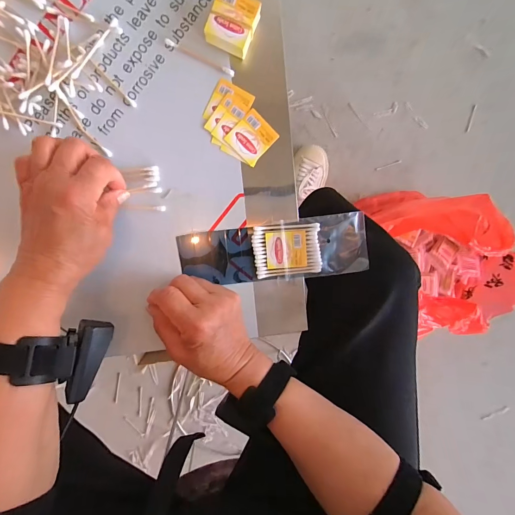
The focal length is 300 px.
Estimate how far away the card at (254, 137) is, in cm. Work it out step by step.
Endpoints: (266, 121), (233, 156)
Physical span ≈ 5.0 cm
Span in the image = √((266 - 233)² + (156 - 121)²) = 48 px
Depth = focal length × physical span / span in the image = 300 × 5.0 / 48 = 31.2 cm
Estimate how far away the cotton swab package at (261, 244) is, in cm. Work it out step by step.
Endpoints: (180, 265), (366, 239)
Physical span ≈ 20.4 cm
Span in the image = √((366 - 180)² + (265 - 239)²) = 188 px
Depth = focal length × physical span / span in the image = 300 × 20.4 / 188 = 32.6 cm
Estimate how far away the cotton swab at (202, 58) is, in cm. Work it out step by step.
Endpoints: (164, 41), (234, 75)
Physical span ≈ 7.8 cm
Span in the image = √((234 - 164)² + (75 - 41)²) = 78 px
Depth = focal length × physical span / span in the image = 300 × 7.8 / 78 = 30.0 cm
